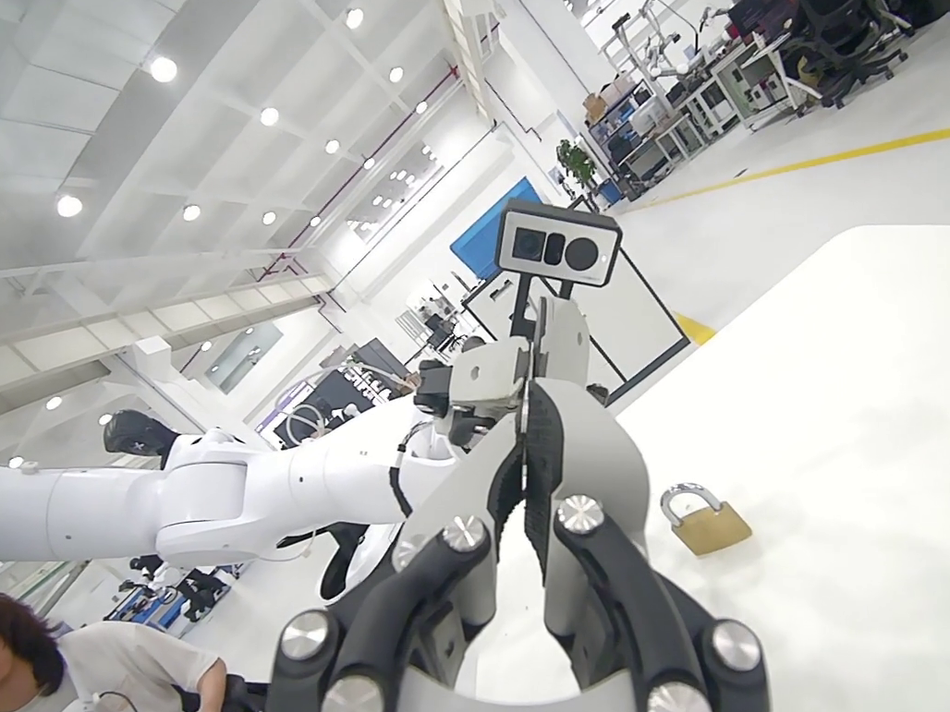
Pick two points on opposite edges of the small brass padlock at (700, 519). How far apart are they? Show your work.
Actual size ~ 4.3 cm
Edges: (679, 540), (721, 500)
Size in the image = sqrt((721 - 679)**2 + (540 - 500)**2) = 58 px
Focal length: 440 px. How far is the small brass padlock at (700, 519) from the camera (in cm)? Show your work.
Distance = focal length * actual size / size in the image = 440 * 4.3 / 58 = 32.6 cm
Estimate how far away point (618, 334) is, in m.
2.239
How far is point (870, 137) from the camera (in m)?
2.451
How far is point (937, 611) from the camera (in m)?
0.192
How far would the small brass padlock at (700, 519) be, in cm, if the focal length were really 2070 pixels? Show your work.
Distance = focal length * actual size / size in the image = 2070 * 4.3 / 58 = 153.5 cm
